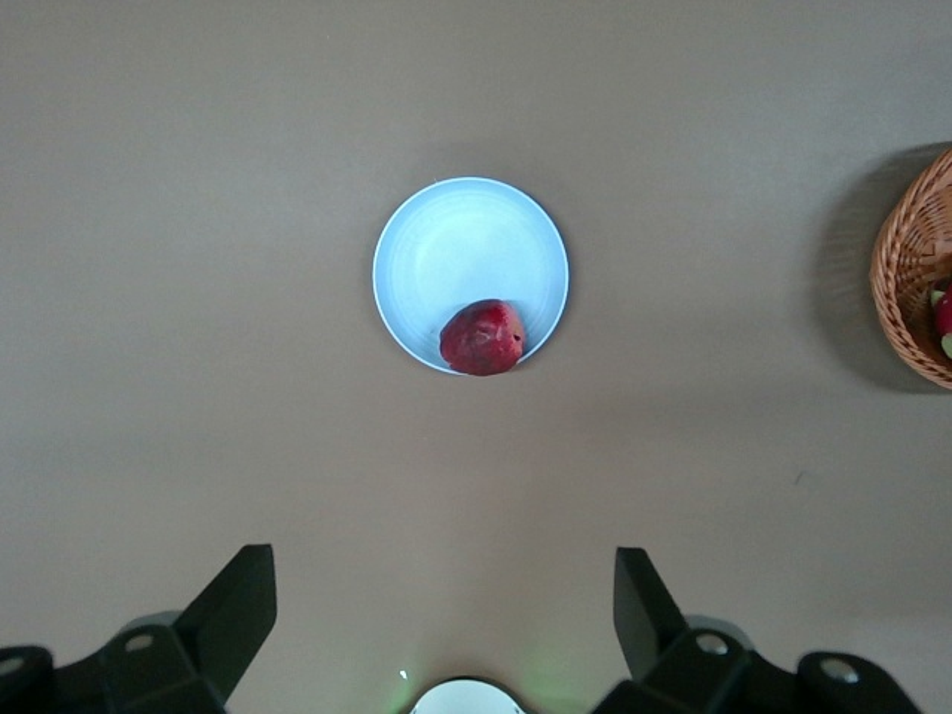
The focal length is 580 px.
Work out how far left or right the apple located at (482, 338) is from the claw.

Estimate: 1 cm to the right.

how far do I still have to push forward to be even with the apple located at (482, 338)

Approx. 40 cm.

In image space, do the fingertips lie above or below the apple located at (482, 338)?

In the image, the fingertips are below the apple located at (482, 338).

